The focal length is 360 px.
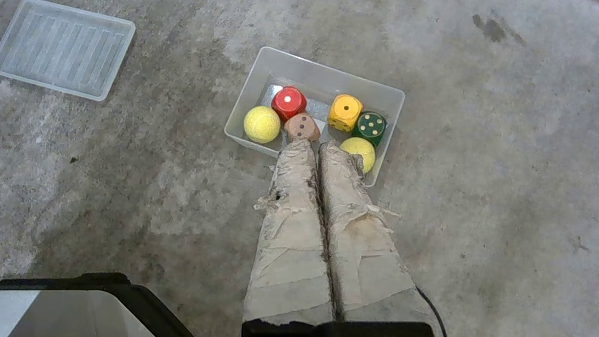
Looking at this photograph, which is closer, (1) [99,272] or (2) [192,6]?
(1) [99,272]

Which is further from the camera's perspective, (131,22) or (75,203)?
(131,22)

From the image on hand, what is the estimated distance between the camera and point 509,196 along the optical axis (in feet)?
2.074

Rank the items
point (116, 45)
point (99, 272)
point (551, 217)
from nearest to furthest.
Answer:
point (99, 272)
point (551, 217)
point (116, 45)

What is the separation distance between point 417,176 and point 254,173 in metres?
0.293

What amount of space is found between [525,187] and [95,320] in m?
0.688

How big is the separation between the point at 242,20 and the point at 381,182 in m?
0.430

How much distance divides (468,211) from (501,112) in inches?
7.93

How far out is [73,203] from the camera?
2.093 ft

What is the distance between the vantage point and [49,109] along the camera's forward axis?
684mm

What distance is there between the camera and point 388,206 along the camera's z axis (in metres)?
0.629

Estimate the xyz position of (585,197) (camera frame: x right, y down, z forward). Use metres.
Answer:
(0.504, 0.052, 0.635)

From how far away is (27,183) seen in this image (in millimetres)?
649

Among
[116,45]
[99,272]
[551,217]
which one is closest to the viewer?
[99,272]

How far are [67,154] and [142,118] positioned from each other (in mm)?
160

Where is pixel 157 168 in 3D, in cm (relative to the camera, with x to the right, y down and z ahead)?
(-26.9, 0.0, 65.0)

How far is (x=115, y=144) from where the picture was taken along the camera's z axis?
2.175 ft

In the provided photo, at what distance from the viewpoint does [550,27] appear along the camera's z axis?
0.711 metres

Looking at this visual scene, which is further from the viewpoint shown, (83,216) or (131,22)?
(131,22)

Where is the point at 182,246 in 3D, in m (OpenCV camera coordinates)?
(-0.209, 0.138, 0.616)

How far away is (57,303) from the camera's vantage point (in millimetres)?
358

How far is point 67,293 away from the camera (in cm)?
36.0

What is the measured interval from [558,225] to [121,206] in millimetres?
780
